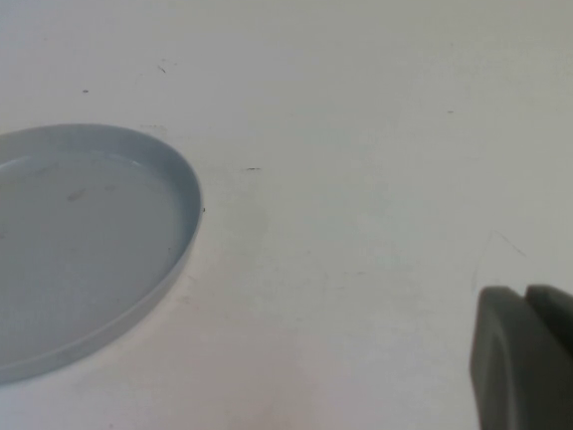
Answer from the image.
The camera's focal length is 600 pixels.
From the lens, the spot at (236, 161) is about 37 centimeters away.
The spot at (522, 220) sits 33 centimeters from the camera.
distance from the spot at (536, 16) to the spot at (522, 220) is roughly 27 centimeters
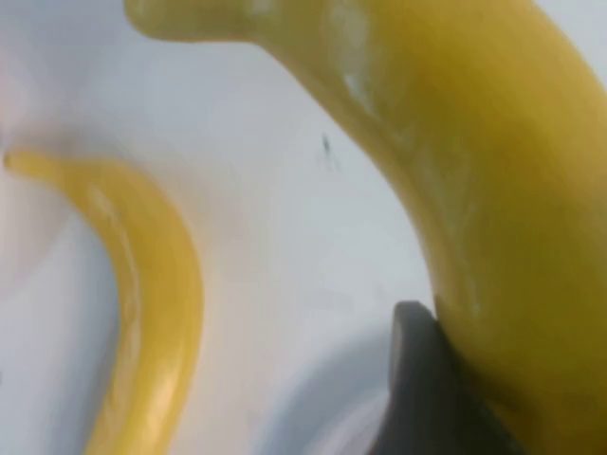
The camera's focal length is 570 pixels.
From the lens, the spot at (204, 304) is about 27 centimeters away.
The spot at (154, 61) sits 27 centimeters from the camera.
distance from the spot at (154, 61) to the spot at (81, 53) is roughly 3 centimeters
